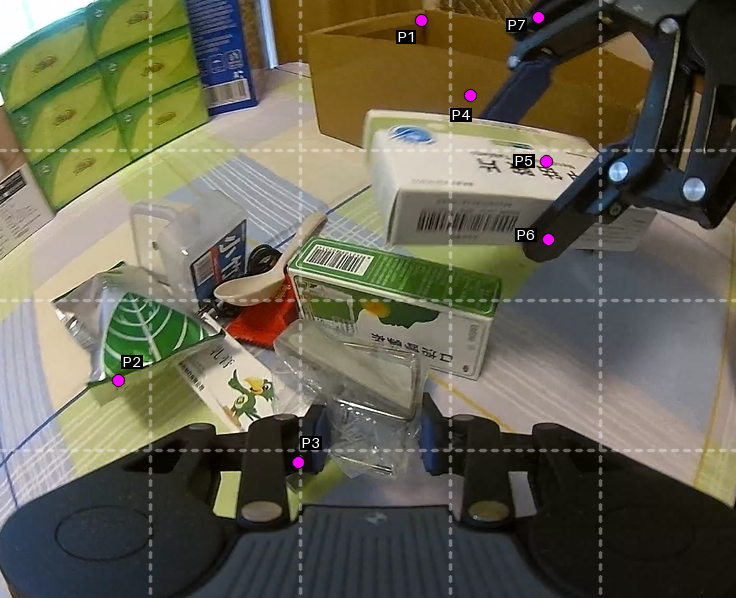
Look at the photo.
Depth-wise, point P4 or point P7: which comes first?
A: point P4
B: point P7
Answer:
B
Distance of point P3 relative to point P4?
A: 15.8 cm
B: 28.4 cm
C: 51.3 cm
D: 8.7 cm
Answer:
B
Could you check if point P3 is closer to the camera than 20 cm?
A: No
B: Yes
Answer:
B
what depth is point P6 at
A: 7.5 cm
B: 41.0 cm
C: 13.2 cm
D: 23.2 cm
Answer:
C
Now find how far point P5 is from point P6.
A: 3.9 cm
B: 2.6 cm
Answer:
A
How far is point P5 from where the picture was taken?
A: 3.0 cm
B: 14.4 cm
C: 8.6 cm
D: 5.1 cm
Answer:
B
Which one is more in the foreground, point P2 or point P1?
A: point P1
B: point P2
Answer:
B
